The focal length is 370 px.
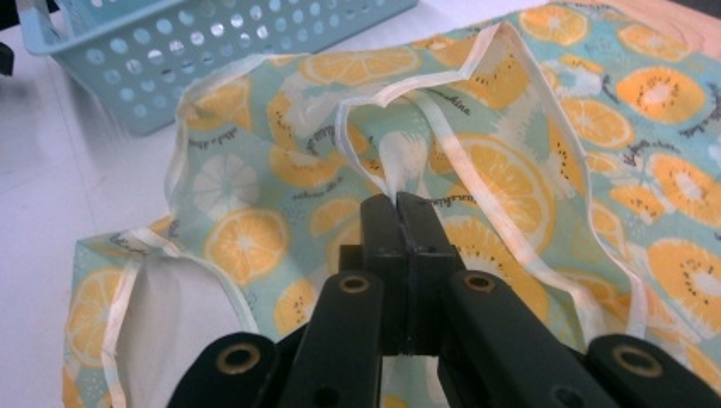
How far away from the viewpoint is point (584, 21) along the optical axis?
28.8 centimetres

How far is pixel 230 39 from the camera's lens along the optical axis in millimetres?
257

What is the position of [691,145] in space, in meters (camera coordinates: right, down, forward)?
(0.196, -0.034, 0.217)

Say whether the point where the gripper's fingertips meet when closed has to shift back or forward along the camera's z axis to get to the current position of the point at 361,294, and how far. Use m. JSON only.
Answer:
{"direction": "back", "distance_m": 0.043}

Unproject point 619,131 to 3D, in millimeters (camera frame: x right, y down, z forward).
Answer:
(161, -45, 228)

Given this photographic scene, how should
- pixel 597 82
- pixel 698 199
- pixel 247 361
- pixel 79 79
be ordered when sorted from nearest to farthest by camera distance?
pixel 247 361 → pixel 698 199 → pixel 79 79 → pixel 597 82

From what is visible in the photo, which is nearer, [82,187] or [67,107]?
[82,187]

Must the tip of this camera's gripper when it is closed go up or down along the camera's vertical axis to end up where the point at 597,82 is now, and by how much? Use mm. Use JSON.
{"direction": "up", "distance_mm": 90}

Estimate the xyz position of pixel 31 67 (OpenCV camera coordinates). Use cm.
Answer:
(-31.0, -12.9, 34.7)

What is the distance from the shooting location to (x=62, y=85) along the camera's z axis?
32.6 centimetres

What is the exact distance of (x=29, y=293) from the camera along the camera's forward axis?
218mm

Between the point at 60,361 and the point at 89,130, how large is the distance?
0.594ft

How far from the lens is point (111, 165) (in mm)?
267

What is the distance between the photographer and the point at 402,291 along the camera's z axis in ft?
0.265

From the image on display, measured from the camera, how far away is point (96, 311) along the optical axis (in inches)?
7.52

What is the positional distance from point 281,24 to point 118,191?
0.165 meters

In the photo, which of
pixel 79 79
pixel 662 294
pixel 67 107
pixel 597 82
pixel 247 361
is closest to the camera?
pixel 247 361

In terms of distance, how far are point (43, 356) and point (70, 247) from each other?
0.217ft

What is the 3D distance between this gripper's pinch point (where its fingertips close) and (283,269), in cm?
11.0

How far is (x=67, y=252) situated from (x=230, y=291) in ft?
0.387

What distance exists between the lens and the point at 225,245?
0.705 feet

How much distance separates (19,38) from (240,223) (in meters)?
0.371

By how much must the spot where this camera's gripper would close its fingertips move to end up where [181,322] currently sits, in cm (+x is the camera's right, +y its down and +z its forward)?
(-10.5, 5.7, 8.5)

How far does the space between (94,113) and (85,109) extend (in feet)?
0.037

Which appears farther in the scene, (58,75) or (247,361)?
(58,75)

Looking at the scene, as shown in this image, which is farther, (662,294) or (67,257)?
(67,257)

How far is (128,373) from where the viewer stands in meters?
0.185
